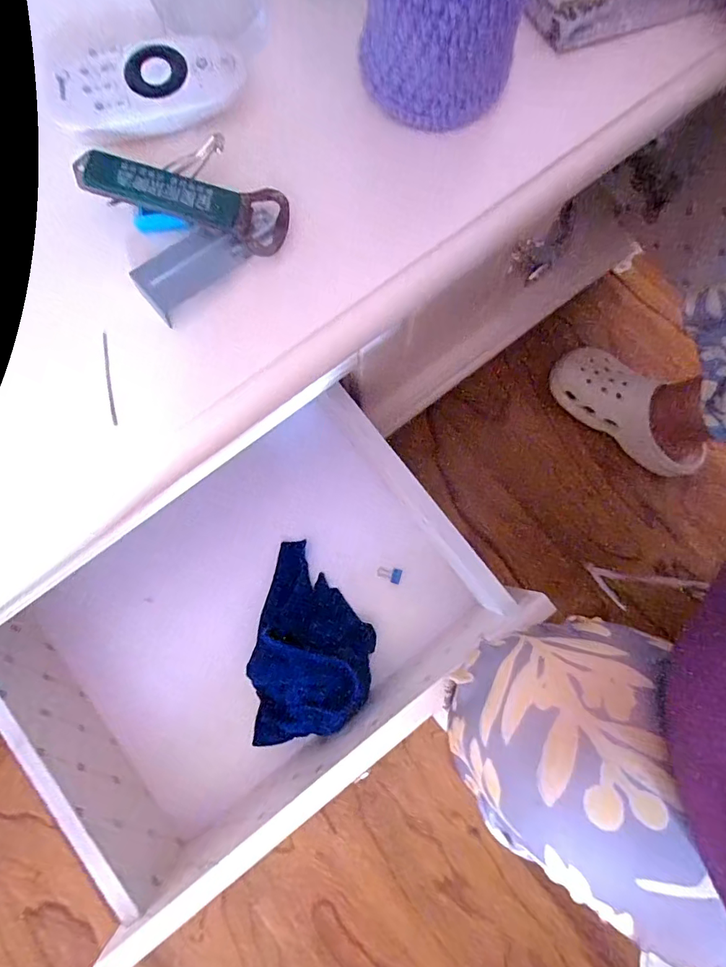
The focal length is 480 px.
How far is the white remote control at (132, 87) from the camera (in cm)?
26.1
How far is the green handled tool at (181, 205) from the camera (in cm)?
25.0
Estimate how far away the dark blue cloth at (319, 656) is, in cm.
47.5
